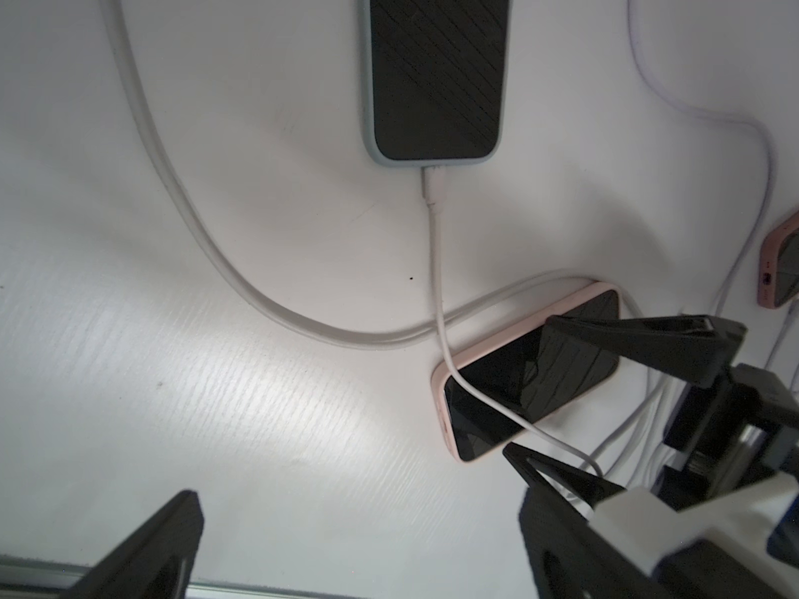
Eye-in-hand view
tool tip to the pink-cased phone near 570,302 along axis: 14.6 centimeters
the pink-cased phone near 570,302 lateral offset: right 14.1 centimeters
